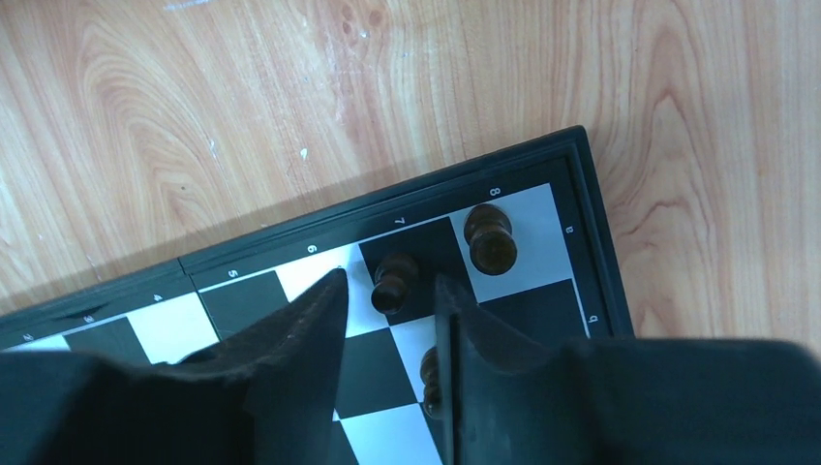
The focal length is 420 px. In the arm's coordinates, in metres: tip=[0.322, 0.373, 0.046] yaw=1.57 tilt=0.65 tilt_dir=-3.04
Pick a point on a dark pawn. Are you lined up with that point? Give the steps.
Dark pawn: at (488, 228)
Where the gripper would land if lowered vertically: (389, 280)
Error right in the picture ≈ 0.032 m
Error up in the picture ≈ 0.023 m
Picture right, in the arm's axes = (cos(yaw), sin(yaw)) = (cos(1.57), sin(1.57)) = (0.001, 1.000)
Picture up, in the arm's axes = (-sin(yaw), cos(yaw)) = (-1.000, 0.001)
Move = error right · picture right + error up · picture up = 0.032 · (0.001, 1.000) + 0.023 · (-1.000, 0.001) = (-0.023, 0.032) m
Target = tip + move = (0.322, 0.373) + (-0.023, 0.032) = (0.299, 0.405) m
Length of the move = √((-0.023)² + 0.032²) = 0.039 m
Lined up (within 0.02 m)? 0.039 ≥ 0.02, so no
